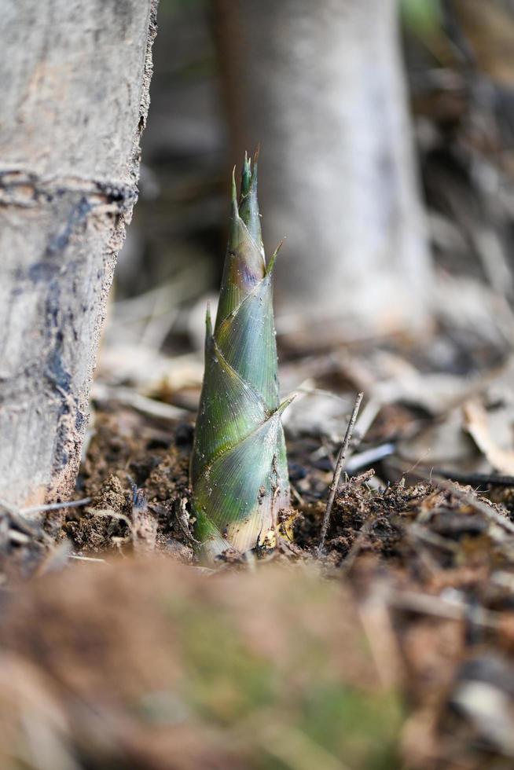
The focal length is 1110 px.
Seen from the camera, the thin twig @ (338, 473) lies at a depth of 56 cm.
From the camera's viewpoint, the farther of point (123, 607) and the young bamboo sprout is the young bamboo sprout.
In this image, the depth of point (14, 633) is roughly 43 cm.
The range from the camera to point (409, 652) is 43 cm.
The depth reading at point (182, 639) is 42 cm.
